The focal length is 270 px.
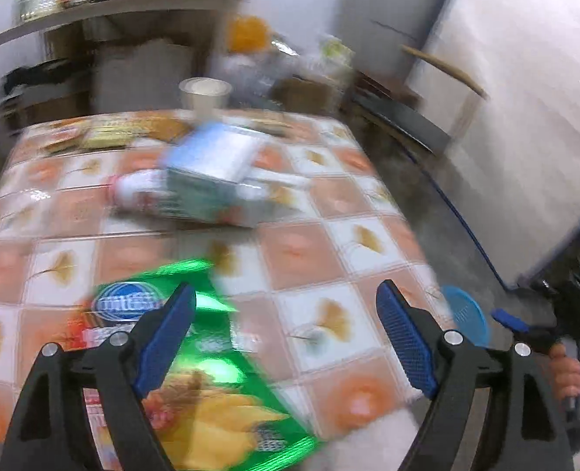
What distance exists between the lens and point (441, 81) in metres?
1.307

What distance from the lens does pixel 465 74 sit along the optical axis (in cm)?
84.5

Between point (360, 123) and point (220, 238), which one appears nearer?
point (220, 238)

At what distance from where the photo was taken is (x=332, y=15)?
1.669 m

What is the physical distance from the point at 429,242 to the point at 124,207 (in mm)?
1222

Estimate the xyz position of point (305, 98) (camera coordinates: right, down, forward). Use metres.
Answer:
(0.093, -0.820, 1.462)

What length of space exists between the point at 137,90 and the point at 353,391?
153.3cm

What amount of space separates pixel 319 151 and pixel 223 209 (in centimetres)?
28.2

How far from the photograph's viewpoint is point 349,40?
1.544m

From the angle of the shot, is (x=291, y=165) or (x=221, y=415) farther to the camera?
(x=291, y=165)

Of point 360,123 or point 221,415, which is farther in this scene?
point 360,123

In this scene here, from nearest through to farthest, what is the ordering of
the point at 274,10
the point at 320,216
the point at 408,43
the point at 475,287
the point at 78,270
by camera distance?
the point at 78,270 < the point at 320,216 < the point at 475,287 < the point at 408,43 < the point at 274,10

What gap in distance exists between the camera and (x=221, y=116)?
50.3 centimetres

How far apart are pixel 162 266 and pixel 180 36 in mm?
1752

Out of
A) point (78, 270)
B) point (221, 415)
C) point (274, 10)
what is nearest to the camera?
point (221, 415)

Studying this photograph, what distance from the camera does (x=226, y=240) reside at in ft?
1.046

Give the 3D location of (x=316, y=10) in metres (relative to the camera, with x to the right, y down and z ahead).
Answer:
(0.227, -1.826, 1.622)

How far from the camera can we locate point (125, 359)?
6.4 cm

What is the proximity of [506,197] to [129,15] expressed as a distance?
249.6cm

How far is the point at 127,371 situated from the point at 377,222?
0.391 metres

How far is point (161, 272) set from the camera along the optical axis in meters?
0.253

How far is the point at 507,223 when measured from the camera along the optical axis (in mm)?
1041

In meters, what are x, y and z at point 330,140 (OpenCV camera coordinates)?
(0.087, -0.201, 0.544)
